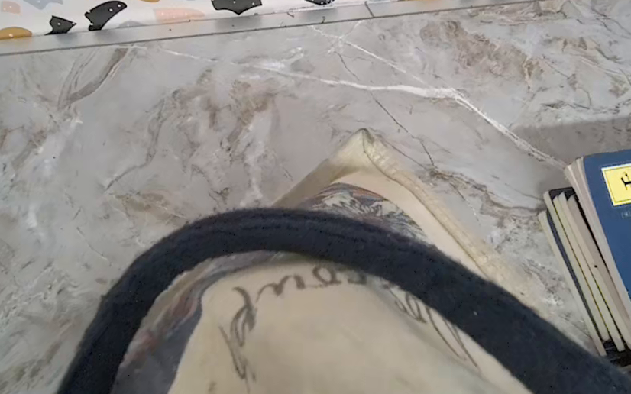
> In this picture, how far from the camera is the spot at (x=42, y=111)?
Maybe 20.0 in.
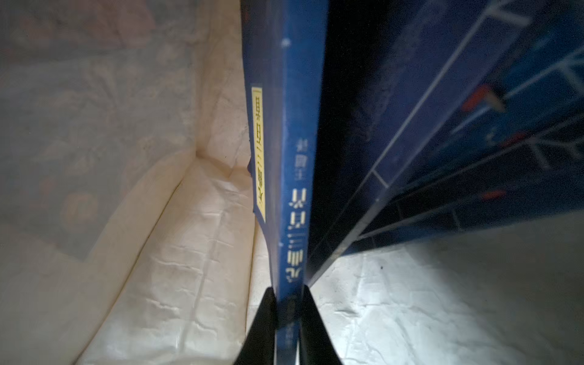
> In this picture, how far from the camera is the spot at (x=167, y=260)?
Maybe 7.7 in.
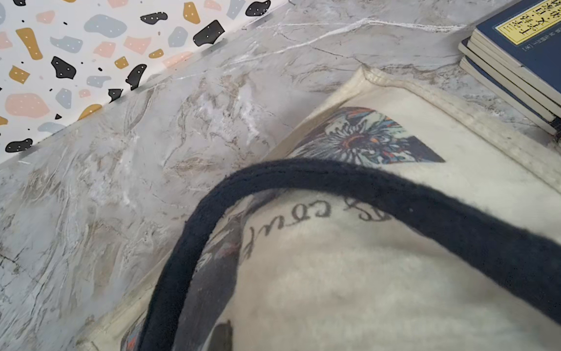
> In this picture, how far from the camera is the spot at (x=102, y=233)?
Maybe 16.9 in.
